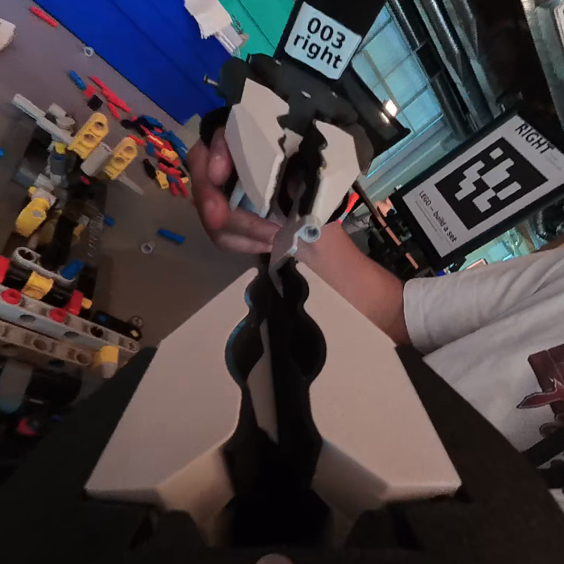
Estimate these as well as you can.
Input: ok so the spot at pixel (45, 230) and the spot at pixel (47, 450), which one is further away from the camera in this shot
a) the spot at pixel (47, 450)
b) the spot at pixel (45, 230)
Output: b) the spot at pixel (45, 230)
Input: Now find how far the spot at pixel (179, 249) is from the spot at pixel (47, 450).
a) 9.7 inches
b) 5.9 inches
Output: a) 9.7 inches
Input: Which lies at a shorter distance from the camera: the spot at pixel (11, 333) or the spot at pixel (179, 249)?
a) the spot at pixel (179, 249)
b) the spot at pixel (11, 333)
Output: b) the spot at pixel (11, 333)
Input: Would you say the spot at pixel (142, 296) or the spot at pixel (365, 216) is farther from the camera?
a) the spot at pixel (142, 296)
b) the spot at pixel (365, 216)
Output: b) the spot at pixel (365, 216)
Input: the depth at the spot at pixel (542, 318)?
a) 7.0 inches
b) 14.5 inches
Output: b) 14.5 inches
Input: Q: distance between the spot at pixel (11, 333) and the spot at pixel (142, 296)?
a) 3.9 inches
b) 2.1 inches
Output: a) 3.9 inches
